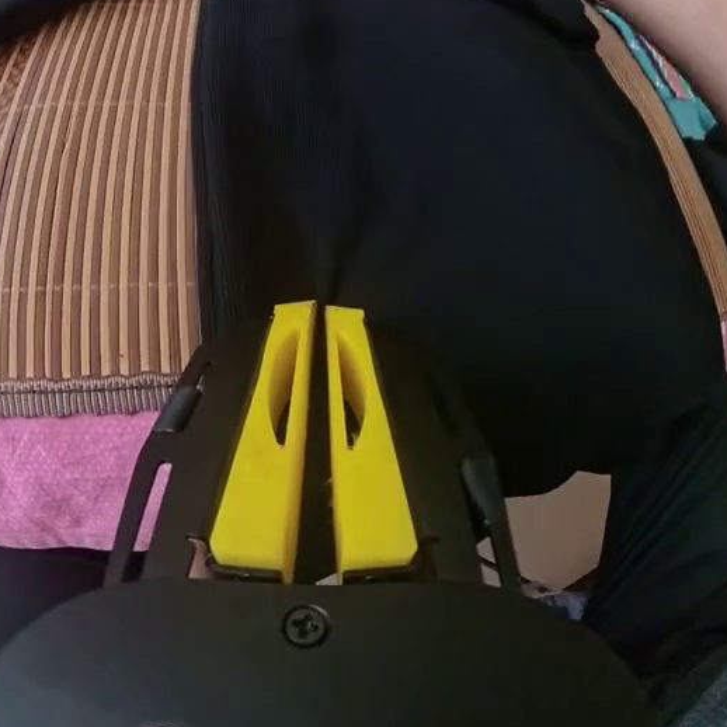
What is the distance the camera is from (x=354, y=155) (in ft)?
0.744

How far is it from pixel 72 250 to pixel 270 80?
0.517 ft

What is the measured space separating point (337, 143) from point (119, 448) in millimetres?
213

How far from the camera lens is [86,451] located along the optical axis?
0.532 ft

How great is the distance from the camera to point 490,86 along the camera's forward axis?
29.2 centimetres

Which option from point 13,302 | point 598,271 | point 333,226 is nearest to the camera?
point 13,302

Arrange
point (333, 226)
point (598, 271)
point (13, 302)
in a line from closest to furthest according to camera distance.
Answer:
point (13, 302)
point (333, 226)
point (598, 271)

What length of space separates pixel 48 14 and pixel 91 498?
329mm

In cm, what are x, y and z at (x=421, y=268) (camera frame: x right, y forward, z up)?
(3.6, 23.9, 5.8)

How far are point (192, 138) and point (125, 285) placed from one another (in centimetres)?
9.3

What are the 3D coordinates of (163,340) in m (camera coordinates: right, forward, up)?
(-0.098, 0.179, 0.010)

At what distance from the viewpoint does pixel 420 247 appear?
24.0 centimetres

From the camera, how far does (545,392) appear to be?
27.8 cm

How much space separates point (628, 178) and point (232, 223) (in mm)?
444

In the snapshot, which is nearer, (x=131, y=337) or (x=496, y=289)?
(x=131, y=337)

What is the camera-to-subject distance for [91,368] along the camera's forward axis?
0.164 m

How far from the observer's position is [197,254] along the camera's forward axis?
0.189 metres

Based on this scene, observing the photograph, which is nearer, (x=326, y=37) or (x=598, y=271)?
(x=326, y=37)

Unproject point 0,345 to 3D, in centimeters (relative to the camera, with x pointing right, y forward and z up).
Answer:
(-17.9, 14.5, 0.3)

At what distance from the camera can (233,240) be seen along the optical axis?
0.183 m

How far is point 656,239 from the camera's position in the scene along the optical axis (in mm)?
380

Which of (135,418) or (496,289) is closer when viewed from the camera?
(135,418)

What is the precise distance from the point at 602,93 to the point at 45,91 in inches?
23.78
